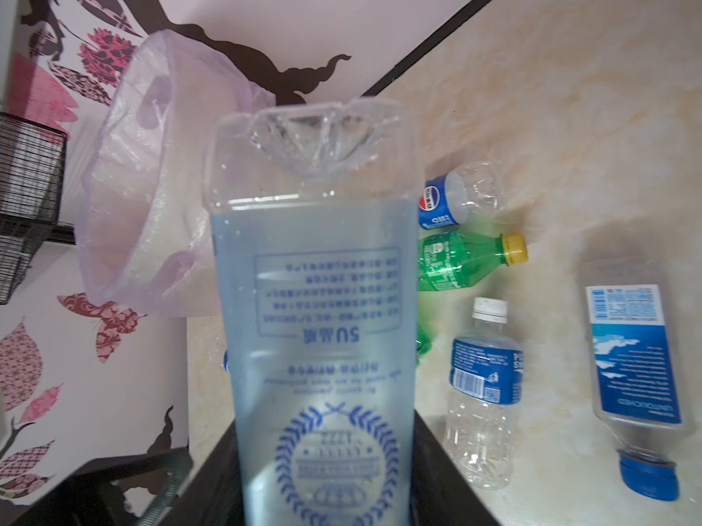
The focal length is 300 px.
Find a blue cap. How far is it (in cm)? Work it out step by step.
Pixel: (648, 476)
Opposite edges: (643, 495), (651, 461)
Size in pixels = sqrt((651 - 643)^2 + (495 - 461)^2) = 35 px
Physical size ≈ 2.5 cm
Depth = focal length * physical size / size in pixels = 300 * 2.5 / 35 = 21.4 cm
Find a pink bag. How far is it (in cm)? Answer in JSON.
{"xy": [130, 202], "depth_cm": 43.2}
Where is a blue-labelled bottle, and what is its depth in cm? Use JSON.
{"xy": [317, 274], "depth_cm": 6.2}
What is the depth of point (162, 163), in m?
0.235
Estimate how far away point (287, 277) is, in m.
0.064
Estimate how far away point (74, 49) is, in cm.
40.2
